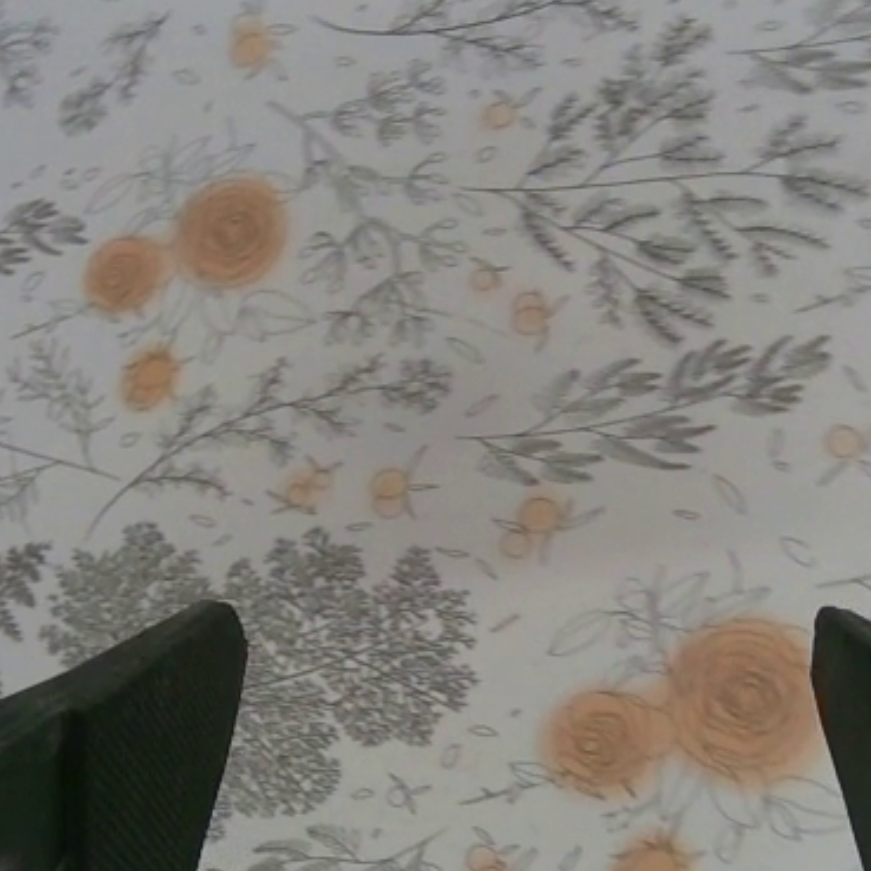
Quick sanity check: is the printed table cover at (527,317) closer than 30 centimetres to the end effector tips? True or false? True.
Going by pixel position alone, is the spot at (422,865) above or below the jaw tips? Below.
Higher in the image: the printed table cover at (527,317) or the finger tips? The printed table cover at (527,317).
